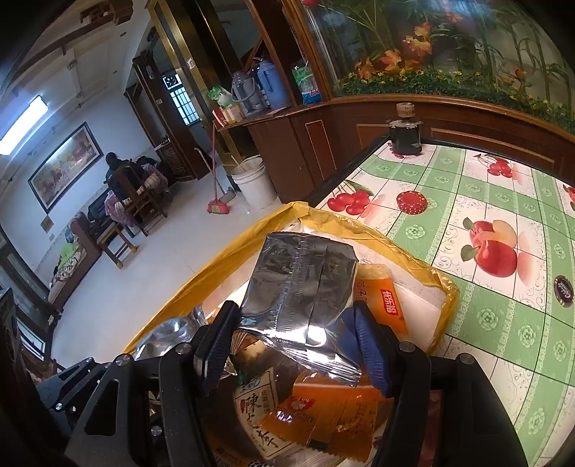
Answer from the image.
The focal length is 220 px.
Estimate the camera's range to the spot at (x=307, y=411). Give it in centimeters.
9.3 centimeters, roughly.
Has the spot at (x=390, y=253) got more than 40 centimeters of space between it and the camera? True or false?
false
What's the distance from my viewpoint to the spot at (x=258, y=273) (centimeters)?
Roughly 12.6 centimeters from the viewpoint.
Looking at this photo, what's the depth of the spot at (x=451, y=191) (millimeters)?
It's roughly 239 millimeters from the lens.
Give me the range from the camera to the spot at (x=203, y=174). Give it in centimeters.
Approximately 331.5 centimeters.
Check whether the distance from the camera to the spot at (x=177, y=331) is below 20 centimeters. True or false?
true
